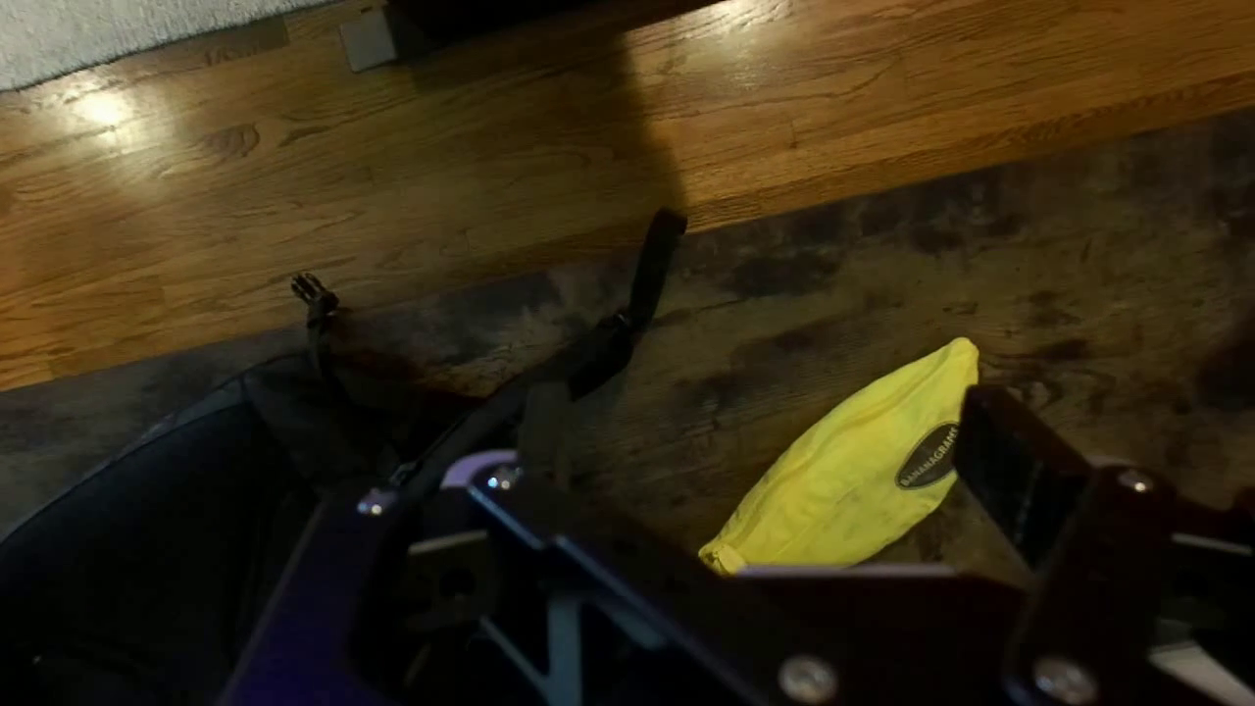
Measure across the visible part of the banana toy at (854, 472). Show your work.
True size: about 8.7 cm
Opposite edges: (815, 423), (904, 534)
Size in the image = sqrt((904 - 815)^2 + (534 - 423)^2) = 142 px
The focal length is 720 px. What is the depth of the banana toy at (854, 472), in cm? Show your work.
Depth = focal length * true size / size in the image = 720 * 8.7 / 142 = 44.1 cm
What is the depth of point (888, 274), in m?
0.470
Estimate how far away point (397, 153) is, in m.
1.221
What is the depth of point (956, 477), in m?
0.448
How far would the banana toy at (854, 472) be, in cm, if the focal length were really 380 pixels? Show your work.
Depth = focal length * true size / size in the image = 380 * 8.7 / 142 = 23.3 cm
